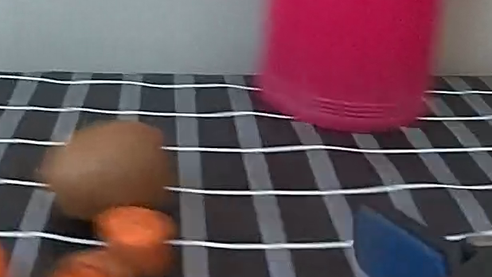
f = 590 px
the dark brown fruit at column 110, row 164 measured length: 6.1 cm
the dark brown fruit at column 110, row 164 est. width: 4.0 cm
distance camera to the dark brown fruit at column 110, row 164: 26.6 cm
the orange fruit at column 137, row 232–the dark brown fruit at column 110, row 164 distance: 3.6 cm
